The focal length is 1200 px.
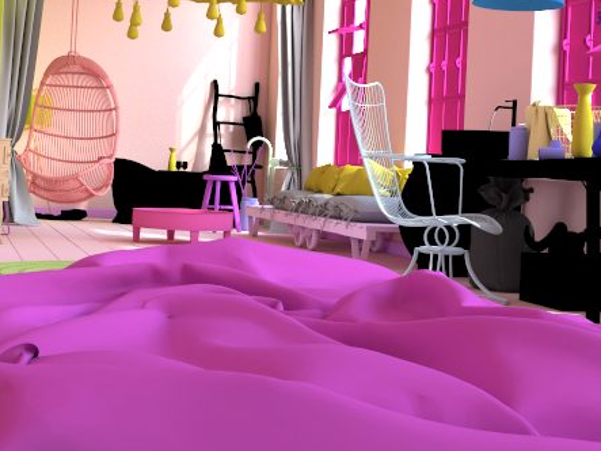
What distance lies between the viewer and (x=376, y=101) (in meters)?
11.0

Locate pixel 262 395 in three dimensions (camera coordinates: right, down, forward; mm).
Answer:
(-48, 217, 1554)

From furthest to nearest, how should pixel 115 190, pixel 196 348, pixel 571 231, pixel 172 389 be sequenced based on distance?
pixel 115 190 → pixel 571 231 → pixel 196 348 → pixel 172 389

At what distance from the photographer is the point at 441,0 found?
10149 mm

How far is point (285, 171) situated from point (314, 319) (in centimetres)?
1175

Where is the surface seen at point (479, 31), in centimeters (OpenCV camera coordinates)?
(133, -144, 886)

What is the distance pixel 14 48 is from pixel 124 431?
11233 mm

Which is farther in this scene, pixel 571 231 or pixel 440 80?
pixel 440 80

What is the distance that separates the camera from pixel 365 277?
3195mm

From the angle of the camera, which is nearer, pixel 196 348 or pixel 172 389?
pixel 172 389

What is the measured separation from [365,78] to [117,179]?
10.3ft

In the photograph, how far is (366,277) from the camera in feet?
10.5

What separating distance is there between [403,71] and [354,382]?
8857mm

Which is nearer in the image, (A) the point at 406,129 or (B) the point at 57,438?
(B) the point at 57,438

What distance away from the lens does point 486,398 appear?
1.74m

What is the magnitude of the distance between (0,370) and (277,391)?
35 centimetres

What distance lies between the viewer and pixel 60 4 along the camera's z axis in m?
14.1

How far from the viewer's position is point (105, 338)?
6.63ft

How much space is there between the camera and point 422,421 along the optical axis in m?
1.63

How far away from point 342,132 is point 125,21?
3.40m

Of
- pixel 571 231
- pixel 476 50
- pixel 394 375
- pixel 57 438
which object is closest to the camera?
pixel 57 438

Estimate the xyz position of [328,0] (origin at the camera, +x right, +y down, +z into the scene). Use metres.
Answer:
(0.30, -2.40, 12.72)

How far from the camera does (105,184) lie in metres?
10.7
